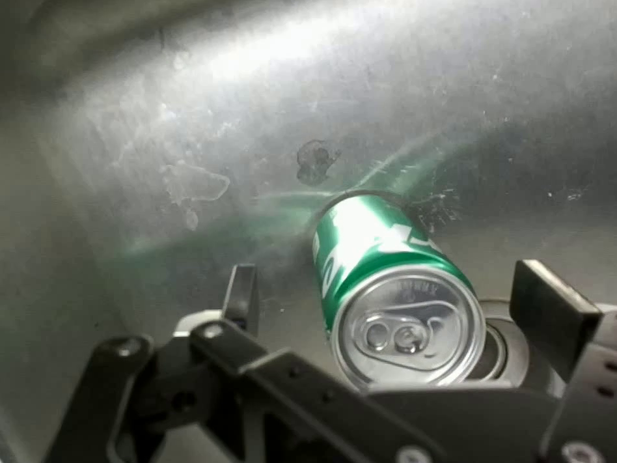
Q1. Camera-to-spot at pixel 455,318 range? (in cm) Roughly is fine. Use a full sentence.
A1. As far as I can tell, the spot at pixel 455,318 is 17 centimetres from the camera.

Q2. Is it the case that the can near 362,239 is closer to the camera than the spot at pixel 520,204?
A2. yes

Q3. Work out how far the can near 362,239 is from the spot at pixel 373,76. (in cm) Roughly is fine. Use a full sentence.
A3. Measured point to point, the can near 362,239 and the spot at pixel 373,76 are 10 centimetres apart.

Q4. Depth to the spot at pixel 580,217, please. (in cm) Roughly is fine. Use a full sentence.
A4. From the lens, the spot at pixel 580,217 is about 27 centimetres away.

Q5. Find the distance between the spot at pixel 373,76 and the camera. (in cm) Roughly is fine. Use a full sentence.
A5. The z-distance from the camera to the spot at pixel 373,76 is 24 centimetres.

Q6. In terms of distance from the camera, does the spot at pixel 461,286 exceed the spot at pixel 99,18?
A6. no

Q7. Please report the distance between the lens and the spot at pixel 473,353. (in cm) Roughly is fine. Use a full sentence.
A7. The spot at pixel 473,353 appears at a camera distance of 17 centimetres.

